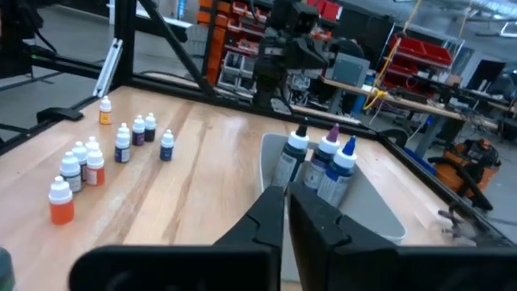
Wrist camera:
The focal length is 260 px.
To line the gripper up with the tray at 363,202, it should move 4.7 in to the right and 4.9 in down.
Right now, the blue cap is 10.0 in from the gripper tips.
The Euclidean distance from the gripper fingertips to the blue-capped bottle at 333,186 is 10.2 in.
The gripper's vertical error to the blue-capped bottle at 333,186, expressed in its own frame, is 4.6 in down.
